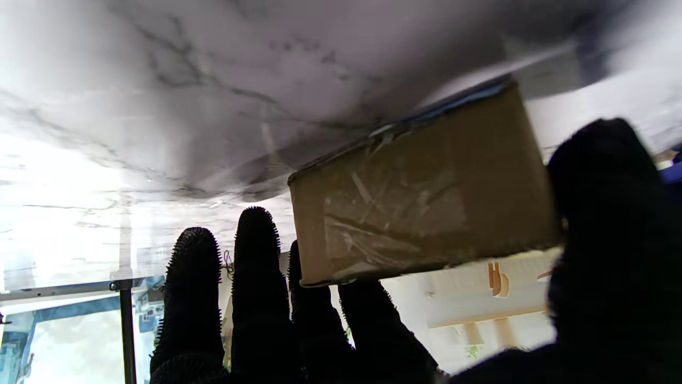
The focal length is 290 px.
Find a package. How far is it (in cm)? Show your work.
Location: (424, 200)
Opposite edges: (293, 209), (541, 161)
Size in pixels = √((541 - 293)² + (209 - 161)²) = 253 px
Physical size ≈ 7.0 cm
Distance from the camera = focal length · physical size / size in pixels = 290 · 7.0 / 253 = 8.0 cm
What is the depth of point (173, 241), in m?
0.24
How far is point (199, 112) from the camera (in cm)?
6.8
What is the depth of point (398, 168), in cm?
7.8
